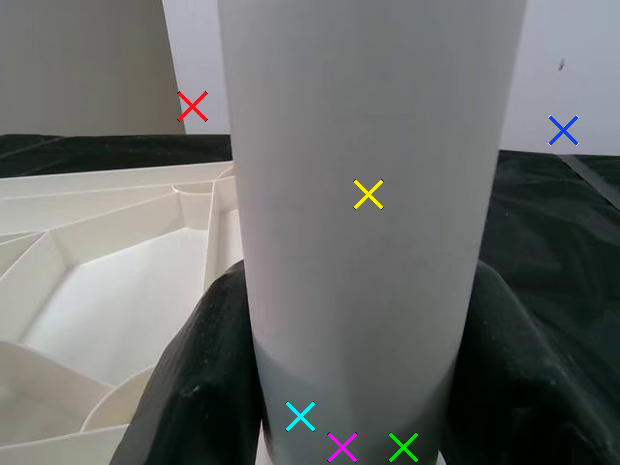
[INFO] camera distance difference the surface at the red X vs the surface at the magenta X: 54.8 cm
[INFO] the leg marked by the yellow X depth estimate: 5.1 cm
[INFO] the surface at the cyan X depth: 6.1 cm
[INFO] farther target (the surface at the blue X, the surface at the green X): the surface at the blue X
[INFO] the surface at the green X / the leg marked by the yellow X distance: 4.2 cm
